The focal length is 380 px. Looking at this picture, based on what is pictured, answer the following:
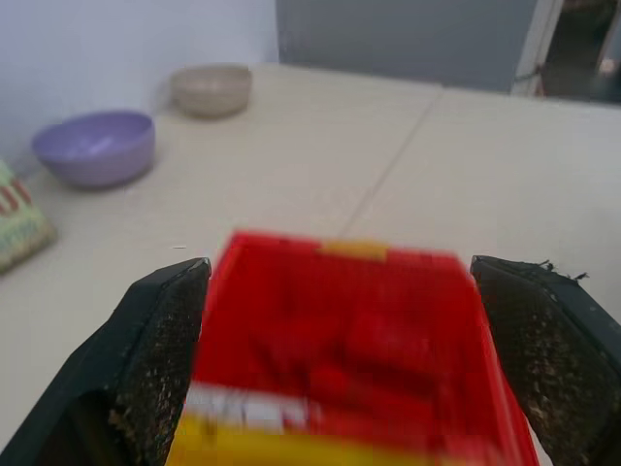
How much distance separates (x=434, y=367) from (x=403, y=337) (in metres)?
0.025

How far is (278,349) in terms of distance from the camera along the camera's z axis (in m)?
0.236

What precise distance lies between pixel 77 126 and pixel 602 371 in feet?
1.839

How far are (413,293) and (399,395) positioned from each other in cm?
5.8

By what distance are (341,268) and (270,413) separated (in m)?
0.101

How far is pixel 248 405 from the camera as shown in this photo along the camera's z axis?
6.04 inches

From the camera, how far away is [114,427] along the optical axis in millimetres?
57

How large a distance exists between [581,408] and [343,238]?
0.993 ft

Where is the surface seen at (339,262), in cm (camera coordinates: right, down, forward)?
(1.7, 1.7, 22.9)

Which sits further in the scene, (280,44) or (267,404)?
(280,44)

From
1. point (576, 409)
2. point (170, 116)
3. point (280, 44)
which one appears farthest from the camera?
point (280, 44)

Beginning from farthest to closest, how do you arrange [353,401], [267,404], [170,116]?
[170,116], [353,401], [267,404]

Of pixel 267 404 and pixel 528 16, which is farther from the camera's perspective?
pixel 528 16

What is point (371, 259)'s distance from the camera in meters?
0.223

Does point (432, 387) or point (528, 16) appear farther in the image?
point (528, 16)

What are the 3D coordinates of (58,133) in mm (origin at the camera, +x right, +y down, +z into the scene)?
(-303, -122, 457)

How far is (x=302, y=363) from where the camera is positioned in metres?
0.226

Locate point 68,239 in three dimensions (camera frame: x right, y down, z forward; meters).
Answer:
(-0.237, 0.005, 0.373)

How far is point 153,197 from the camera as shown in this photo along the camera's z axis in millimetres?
429

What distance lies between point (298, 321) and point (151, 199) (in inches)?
10.41

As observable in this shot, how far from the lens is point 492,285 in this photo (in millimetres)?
91

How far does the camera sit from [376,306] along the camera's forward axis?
23.9 cm

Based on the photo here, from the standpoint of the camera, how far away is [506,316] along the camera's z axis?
0.278ft
